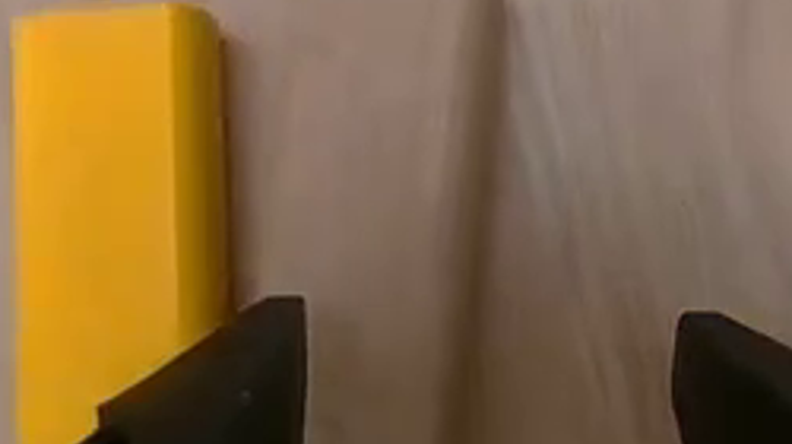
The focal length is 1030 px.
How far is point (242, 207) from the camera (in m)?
0.134
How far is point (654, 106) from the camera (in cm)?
13.0
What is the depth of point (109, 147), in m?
0.122
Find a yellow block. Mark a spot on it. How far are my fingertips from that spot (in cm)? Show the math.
Where the fingertips would meet: at (519, 358), depth ≈ 11.0 cm
Yellow block: at (115, 217), depth ≈ 12.1 cm
Ahead = object depth - fingertip depth = 12.1 - 11.0 = 1.1 cm
Right of the fingertips ≈ -4.6 cm
Down from the fingertips ≈ -1.5 cm
Total distance = √(ahead² + right² + down²) = √(1.1² + (-4.6)² + (-1.5)²) = 5.0 cm
